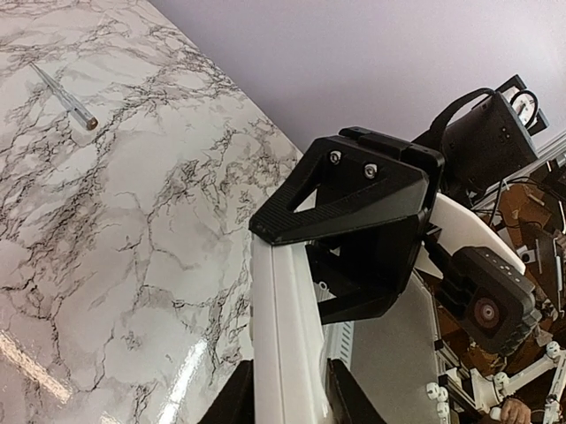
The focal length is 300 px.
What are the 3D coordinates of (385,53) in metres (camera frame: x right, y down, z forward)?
(0.205, -0.349, 0.545)

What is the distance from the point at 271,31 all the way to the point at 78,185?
20.83 inches

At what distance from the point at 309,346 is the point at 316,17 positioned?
25.64 inches

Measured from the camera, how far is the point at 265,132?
22.95 inches

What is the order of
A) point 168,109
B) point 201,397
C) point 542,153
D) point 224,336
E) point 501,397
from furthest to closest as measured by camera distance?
point 501,397 > point 542,153 > point 168,109 > point 224,336 > point 201,397

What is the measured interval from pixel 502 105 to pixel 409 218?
0.106 m

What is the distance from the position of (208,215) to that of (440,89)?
21.71 inches

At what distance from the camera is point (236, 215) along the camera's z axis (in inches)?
15.22

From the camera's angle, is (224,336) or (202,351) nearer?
(202,351)

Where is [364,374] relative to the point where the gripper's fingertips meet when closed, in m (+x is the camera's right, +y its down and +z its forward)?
(0.115, 0.185, 0.309)

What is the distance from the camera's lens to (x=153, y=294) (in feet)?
0.796

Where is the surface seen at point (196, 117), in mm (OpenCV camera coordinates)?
(-143, -158, 433)

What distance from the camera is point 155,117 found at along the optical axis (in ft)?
1.181

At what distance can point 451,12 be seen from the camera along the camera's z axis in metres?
0.459

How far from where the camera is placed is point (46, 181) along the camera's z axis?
0.207m

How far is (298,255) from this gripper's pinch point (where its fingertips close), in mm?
42

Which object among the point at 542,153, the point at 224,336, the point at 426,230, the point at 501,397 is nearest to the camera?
the point at 426,230

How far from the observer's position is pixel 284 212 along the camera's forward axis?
11.5cm

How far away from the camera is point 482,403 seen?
650 mm

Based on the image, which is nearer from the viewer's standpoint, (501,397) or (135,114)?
(135,114)

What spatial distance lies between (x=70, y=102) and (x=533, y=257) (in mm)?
1004

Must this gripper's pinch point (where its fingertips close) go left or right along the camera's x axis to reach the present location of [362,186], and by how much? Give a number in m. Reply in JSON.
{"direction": "right", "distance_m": 0.034}

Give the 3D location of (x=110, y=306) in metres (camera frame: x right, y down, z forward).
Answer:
(-0.144, 0.072, 0.206)

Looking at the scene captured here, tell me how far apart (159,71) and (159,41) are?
0.114 metres

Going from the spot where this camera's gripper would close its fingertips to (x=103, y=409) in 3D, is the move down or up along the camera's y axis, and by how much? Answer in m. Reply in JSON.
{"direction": "down", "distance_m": 0.085}

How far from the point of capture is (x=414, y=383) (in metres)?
0.498

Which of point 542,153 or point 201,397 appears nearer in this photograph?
point 201,397
